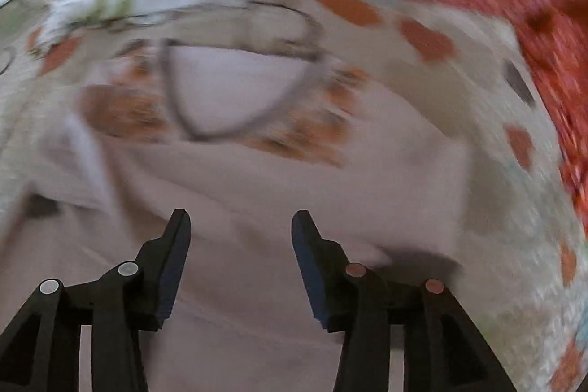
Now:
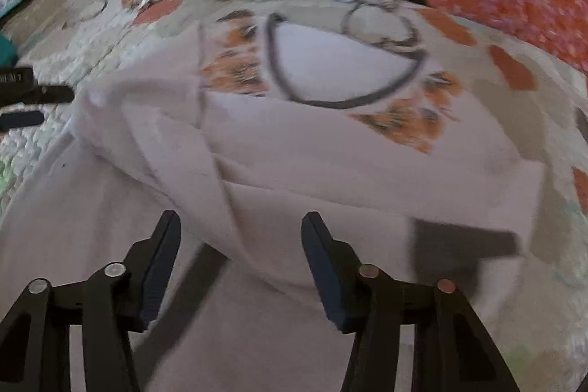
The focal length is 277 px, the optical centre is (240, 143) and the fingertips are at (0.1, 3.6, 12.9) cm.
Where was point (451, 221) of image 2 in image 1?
[372, 229]
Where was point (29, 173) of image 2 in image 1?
out of view
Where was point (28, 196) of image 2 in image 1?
out of view
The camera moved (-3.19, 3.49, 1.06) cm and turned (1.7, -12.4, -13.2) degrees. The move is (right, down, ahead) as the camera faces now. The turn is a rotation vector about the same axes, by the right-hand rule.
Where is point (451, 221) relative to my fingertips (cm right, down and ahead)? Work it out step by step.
In image 1: (372, 229)
Lens distortion: too large to triangulate
Depth ≈ 14.1 cm
Right of the camera ≈ 14.2 cm
Down from the camera ≈ 5.2 cm
Offset = (right, down, depth) - fingertips = (14.2, 5.2, 14.1) - (0.1, 3.6, 12.9) = (14.1, 1.6, 1.2) cm
Between the fingers? no
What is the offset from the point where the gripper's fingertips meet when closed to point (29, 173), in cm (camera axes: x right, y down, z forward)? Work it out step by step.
In image 1: out of view, so can't triangulate
Depth ≈ 24.2 cm
Right of the camera ≈ -23.5 cm
Down from the camera ≈ 3.3 cm
Offset = (right, down, depth) - fingertips = (-23.5, 3.3, 24.2) - (0.1, 3.6, 12.9) = (-23.6, -0.3, 11.3) cm
Between the fingers? no
